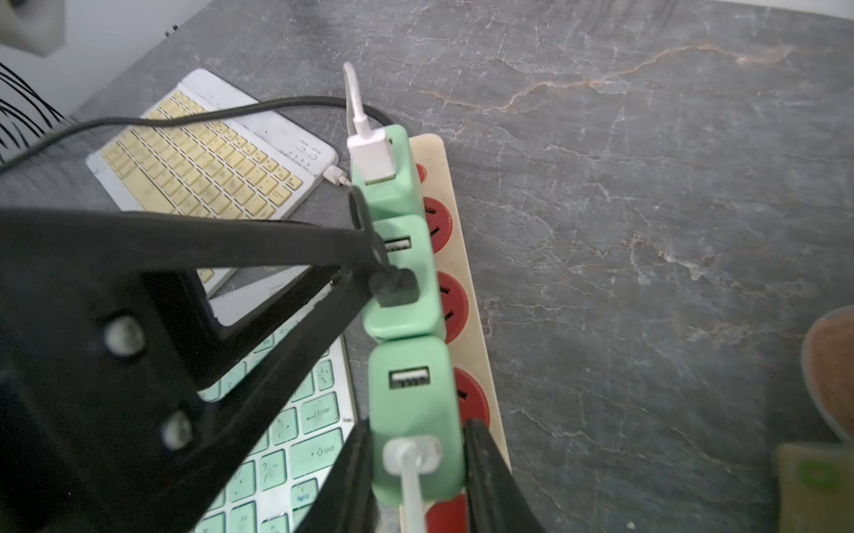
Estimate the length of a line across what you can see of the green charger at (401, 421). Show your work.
True span ≈ 2.5 cm
Opposite edges: (370, 424), (459, 416)
Apparent span = √((459 - 370)² + (424 - 416)²) = 89 px
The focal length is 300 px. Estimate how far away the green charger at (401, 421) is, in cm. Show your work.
Distance from the camera = focal length × true span / apparent span = 300 × 2.5 / 89 = 8.4 cm
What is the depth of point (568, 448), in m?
0.138
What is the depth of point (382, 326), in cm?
9.5
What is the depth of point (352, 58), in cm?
29.8
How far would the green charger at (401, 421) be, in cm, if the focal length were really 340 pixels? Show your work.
Distance from the camera = focal length × true span / apparent span = 340 × 2.5 / 89 = 9.6 cm
